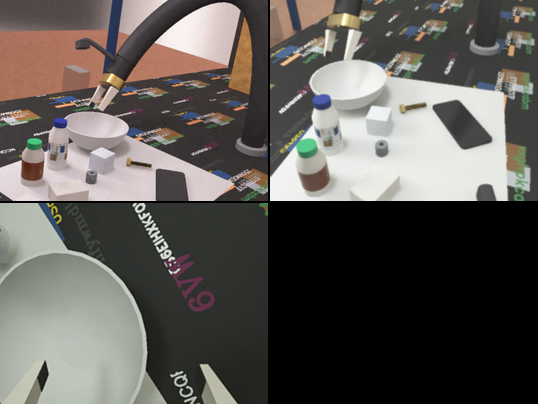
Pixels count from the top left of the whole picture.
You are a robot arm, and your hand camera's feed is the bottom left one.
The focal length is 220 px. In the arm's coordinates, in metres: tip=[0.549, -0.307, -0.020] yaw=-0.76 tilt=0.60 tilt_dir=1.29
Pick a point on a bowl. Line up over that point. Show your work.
Bowl: pixel (72, 339)
Going straight down, the gripper lands at: (136, 356)
Gap right in the picture: about -0.085 m
Gap up in the picture: about 0.008 m
Picture right, in the arm's axes = (cos(yaw), sin(yaw)) = (cos(-0.76), sin(-0.76)) = (0.725, -0.689)
Picture up, in the arm's axes = (-sin(yaw), cos(yaw)) = (0.689, 0.725)
Move = gap right * picture right + gap up * picture up = -0.085 * (0.725, -0.689) + 0.008 * (0.689, 0.725) = (-0.056, 0.064) m
New position = tip + move = (0.549, -0.307) + (-0.056, 0.064) = (0.493, -0.243) m
Length of the move = sqrt((-0.056)^2 + 0.064^2) = 0.085 m
Lined up to begin with (within 0.02 m)? 0.085 >= 0.02, so no
